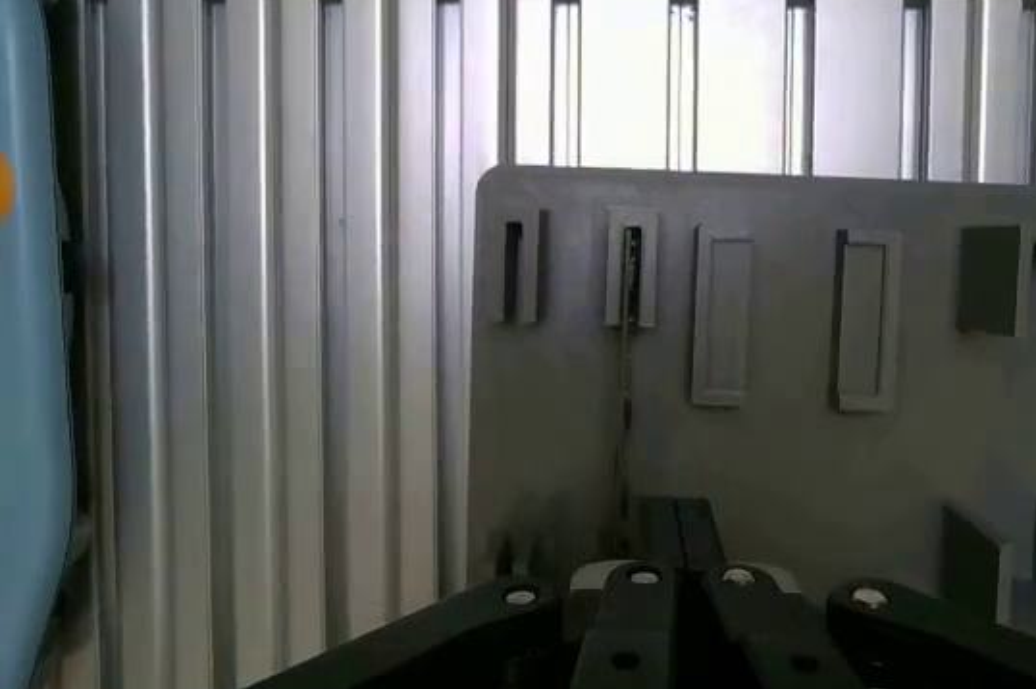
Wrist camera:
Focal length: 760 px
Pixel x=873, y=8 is 0 mm above the table.
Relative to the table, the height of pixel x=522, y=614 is 164 mm.
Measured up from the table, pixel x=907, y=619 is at 165 mm.
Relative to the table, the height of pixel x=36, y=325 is 37 mm.
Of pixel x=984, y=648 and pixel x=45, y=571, pixel x=45, y=571 is lower.
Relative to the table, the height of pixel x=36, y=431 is 38 mm.
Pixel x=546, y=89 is 0 mm above the table.
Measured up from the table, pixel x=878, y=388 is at 17 mm.
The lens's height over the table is 258 mm.
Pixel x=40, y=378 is 37 mm above the table.
